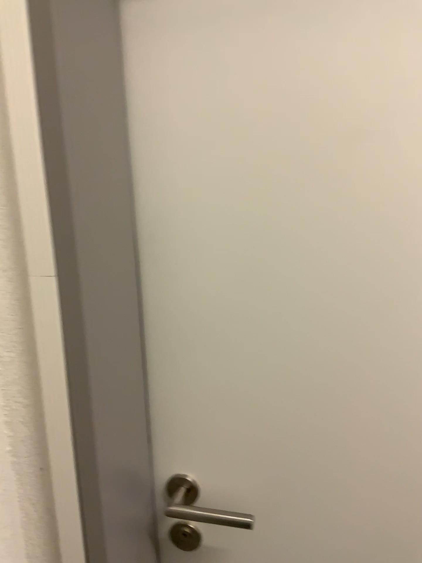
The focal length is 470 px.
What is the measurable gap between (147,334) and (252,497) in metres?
0.30

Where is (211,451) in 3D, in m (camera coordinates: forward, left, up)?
(0.73, 0.00, -0.27)

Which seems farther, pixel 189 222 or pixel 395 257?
pixel 189 222

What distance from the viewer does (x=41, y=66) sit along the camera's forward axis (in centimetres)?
50

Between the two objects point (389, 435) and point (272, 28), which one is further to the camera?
point (389, 435)

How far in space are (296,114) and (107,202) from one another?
264 mm

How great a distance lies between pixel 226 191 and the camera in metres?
0.64

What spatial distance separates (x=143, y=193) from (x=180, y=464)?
1.40 ft

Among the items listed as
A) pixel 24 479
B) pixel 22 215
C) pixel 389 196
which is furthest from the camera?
pixel 24 479

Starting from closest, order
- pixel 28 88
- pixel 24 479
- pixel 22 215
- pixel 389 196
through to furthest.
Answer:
pixel 28 88, pixel 22 215, pixel 389 196, pixel 24 479

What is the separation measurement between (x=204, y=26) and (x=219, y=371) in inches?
18.4

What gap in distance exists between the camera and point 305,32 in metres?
0.57

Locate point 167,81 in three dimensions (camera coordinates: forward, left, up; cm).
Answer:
(62, 6, 26)

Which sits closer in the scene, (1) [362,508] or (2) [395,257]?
(2) [395,257]

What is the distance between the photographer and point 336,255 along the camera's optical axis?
614 millimetres

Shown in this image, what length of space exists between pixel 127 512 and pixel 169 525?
114 mm

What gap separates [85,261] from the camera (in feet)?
1.80

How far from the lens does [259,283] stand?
651 mm

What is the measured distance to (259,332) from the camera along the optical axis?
26.2 inches

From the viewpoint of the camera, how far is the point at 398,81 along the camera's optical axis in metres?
0.55

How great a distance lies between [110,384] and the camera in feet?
2.07

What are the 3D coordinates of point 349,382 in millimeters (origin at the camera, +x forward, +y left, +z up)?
(644, -191, -147)

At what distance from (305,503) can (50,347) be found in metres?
0.44
